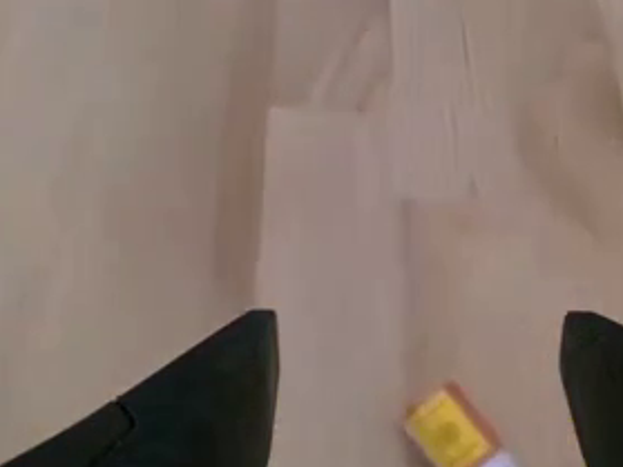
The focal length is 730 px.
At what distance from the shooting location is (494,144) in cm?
26.8

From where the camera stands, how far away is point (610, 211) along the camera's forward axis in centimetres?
25.9

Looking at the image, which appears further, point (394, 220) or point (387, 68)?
point (387, 68)

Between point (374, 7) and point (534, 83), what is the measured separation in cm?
7.3

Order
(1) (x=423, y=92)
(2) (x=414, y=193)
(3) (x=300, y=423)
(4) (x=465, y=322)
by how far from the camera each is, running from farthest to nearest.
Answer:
(1) (x=423, y=92)
(2) (x=414, y=193)
(4) (x=465, y=322)
(3) (x=300, y=423)

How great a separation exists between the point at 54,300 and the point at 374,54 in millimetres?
149

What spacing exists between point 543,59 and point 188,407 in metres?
0.26

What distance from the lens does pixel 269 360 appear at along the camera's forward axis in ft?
0.32

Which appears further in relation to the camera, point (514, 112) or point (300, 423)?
point (514, 112)

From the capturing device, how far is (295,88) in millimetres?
271

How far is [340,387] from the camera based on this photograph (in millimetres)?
218

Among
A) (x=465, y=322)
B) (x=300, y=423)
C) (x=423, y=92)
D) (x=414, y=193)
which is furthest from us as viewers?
(x=423, y=92)

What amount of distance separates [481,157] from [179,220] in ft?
0.36

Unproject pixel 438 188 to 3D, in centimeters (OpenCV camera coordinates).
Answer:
(4.6, -1.6, 25.6)

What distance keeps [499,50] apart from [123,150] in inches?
6.07

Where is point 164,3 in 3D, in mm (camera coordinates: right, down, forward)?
(-57, -89, 283)

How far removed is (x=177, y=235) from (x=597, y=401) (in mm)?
167

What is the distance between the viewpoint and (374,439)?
0.21 meters

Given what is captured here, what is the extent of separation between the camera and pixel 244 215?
24.3 cm

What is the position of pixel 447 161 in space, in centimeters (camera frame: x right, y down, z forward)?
(5.0, -2.6, 26.2)

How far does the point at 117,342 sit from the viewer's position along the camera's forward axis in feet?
0.71

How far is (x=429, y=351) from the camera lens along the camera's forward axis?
8.90 inches

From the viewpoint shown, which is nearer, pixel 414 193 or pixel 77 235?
pixel 77 235
